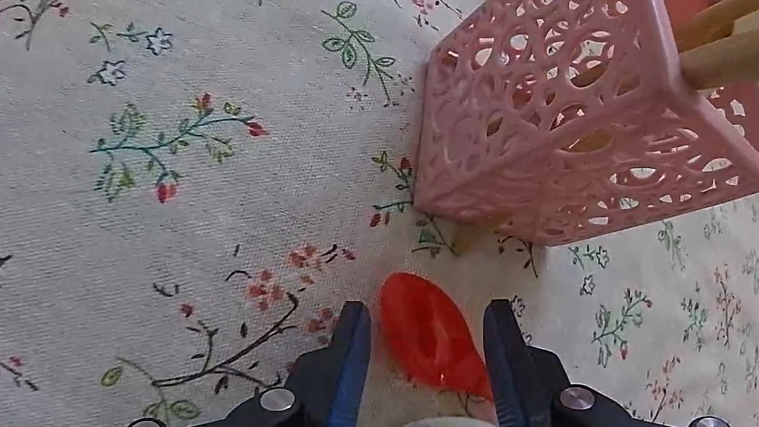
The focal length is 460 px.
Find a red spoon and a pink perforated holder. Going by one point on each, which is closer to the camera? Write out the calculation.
Red spoon: pixel (426, 330), depth ≈ 13.8 cm
Pink perforated holder: pixel (566, 127), depth ≈ 9.8 cm
Depths: 9.8 < 13.8
Closer to the camera: pink perforated holder
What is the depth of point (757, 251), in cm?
33.4
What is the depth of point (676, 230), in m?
0.251
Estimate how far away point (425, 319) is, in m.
0.138
